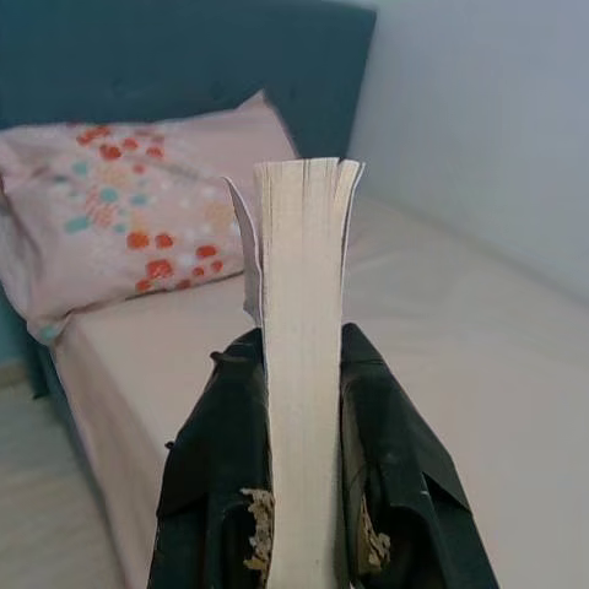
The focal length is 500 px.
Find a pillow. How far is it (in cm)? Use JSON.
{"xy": [88, 214], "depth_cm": 76.1}
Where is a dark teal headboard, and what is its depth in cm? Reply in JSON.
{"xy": [61, 60], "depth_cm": 84.4}
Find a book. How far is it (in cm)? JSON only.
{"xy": [296, 238], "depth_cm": 9.7}
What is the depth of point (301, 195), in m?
0.099
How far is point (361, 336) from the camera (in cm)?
10.3
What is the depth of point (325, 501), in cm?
7.8
